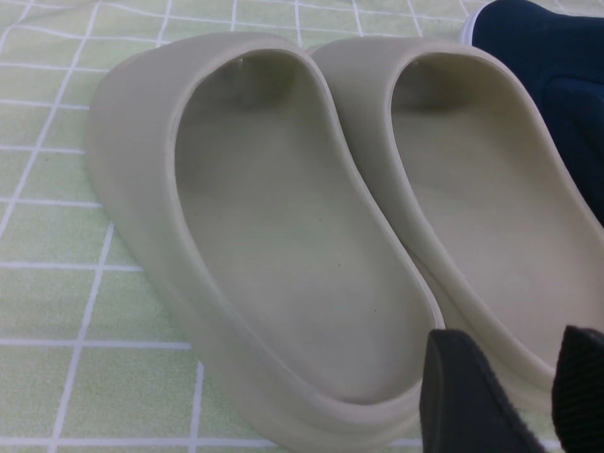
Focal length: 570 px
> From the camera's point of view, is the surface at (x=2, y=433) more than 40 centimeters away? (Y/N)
N
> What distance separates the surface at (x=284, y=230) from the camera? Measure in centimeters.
Looking through the camera, the surface at (x=284, y=230) is about 27.2 centimeters away.
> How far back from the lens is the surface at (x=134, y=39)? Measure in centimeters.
From the viewpoint of this photo, the surface at (x=134, y=39) is 42.7 centimeters away.
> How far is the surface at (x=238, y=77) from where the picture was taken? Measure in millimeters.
Looking through the camera, the surface at (x=238, y=77) is about 297 millimeters away.
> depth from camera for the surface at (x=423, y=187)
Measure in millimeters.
The distance between the lens and the surface at (x=423, y=187) is 328 millimeters.
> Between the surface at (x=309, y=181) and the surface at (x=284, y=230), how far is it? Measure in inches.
Going straight from the surface at (x=284, y=230) to the surface at (x=309, y=181) covers 1.0 inches.
